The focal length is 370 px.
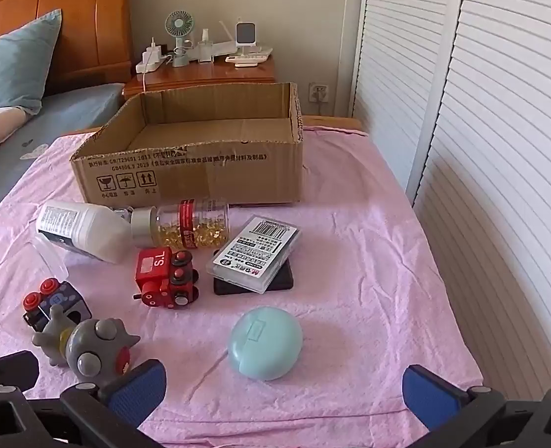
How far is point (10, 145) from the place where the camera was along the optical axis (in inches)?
31.91

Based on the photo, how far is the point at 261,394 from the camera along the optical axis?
233mm

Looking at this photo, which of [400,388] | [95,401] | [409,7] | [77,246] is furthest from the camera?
[409,7]

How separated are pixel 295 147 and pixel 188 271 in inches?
6.31

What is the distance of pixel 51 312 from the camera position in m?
0.24

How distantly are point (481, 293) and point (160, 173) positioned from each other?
518 mm

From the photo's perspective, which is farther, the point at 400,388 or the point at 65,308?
the point at 65,308

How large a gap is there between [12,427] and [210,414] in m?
0.17

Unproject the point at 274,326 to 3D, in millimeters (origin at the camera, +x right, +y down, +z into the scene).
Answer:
(-1, 72, 255)

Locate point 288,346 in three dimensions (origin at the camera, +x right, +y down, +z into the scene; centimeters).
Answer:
(0.9, 8.4, 24.3)

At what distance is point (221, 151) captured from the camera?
361 millimetres

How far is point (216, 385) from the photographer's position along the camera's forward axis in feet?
0.78

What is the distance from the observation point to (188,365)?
0.822 feet

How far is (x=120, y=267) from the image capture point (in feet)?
1.09

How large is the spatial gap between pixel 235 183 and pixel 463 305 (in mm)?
470

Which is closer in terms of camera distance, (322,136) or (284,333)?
(284,333)

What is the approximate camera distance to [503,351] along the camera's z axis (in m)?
0.46

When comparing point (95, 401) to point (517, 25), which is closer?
point (95, 401)

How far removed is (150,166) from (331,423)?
297 mm

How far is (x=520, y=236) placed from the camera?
43.8cm

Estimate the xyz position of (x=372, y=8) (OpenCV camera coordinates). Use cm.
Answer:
(33.1, -78.7, 112.7)

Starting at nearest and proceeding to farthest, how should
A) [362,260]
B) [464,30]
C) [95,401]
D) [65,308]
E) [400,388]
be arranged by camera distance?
[95,401] → [400,388] → [65,308] → [362,260] → [464,30]

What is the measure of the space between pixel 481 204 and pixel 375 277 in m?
0.34
